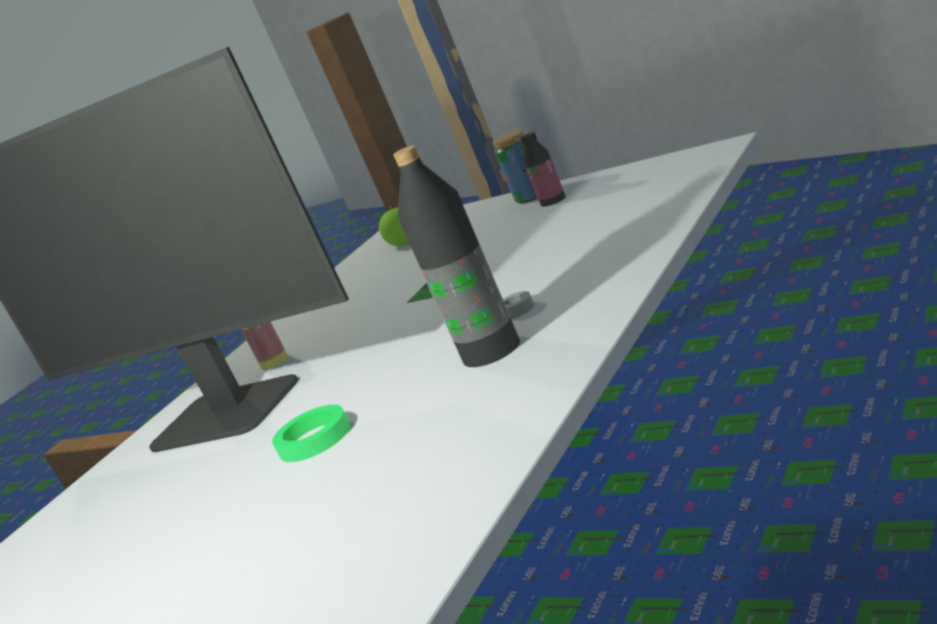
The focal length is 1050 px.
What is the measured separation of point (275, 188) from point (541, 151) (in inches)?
27.79

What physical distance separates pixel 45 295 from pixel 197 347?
0.890 ft

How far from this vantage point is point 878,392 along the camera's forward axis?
2.650 meters

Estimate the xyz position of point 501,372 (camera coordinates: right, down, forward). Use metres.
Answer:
(0.044, 0.082, 1.405)

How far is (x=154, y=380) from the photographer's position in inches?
209.42

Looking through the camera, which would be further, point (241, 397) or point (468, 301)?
point (241, 397)

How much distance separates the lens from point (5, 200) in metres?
1.620

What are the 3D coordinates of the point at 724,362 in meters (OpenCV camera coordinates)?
(0.761, 0.149, 3.115)

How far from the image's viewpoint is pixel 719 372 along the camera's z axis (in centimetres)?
306.8

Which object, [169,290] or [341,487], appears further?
[169,290]

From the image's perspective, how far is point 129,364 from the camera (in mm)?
5814

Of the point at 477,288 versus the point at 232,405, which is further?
the point at 232,405

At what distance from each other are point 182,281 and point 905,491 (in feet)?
5.234

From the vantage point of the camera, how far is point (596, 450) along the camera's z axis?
2940mm

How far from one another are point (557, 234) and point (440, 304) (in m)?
0.484

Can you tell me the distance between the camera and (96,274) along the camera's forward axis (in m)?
1.630

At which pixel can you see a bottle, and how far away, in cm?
(453, 263), 139.6 cm

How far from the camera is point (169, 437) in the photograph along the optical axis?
1.664 metres
